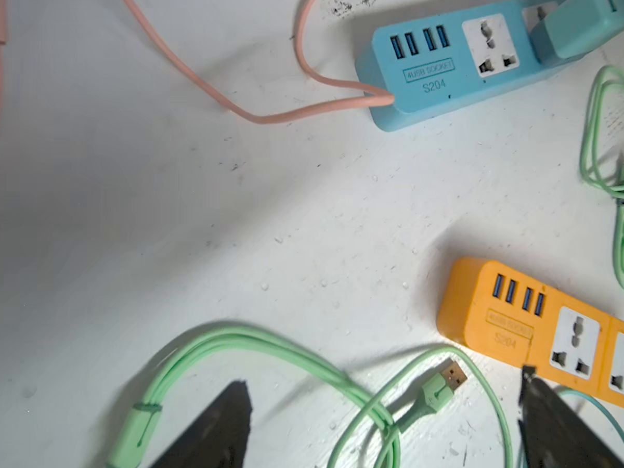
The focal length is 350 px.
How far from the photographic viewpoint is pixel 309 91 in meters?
0.205

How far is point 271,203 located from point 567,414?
0.160m

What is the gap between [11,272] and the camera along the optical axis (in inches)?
7.32

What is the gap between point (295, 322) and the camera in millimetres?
202

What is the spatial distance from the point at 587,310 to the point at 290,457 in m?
0.191

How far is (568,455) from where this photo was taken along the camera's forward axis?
0.219ft

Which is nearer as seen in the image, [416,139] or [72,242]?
[72,242]

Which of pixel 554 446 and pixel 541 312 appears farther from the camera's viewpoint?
pixel 541 312

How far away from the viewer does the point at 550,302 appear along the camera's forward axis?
0.192 metres

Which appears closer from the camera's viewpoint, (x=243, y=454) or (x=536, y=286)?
(x=243, y=454)

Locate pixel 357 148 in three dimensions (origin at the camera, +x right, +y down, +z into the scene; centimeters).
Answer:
(2.8, -4.9, 20.8)

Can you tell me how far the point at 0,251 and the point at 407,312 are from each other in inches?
7.74

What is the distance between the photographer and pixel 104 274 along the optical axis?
0.626ft

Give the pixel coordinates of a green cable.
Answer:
(439, 391)

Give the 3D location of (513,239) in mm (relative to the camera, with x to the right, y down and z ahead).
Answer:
(140, 5, 222)

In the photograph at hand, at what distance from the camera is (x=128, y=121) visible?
0.193 metres

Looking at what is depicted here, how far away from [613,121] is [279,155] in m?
0.270

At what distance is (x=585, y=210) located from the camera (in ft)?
0.760
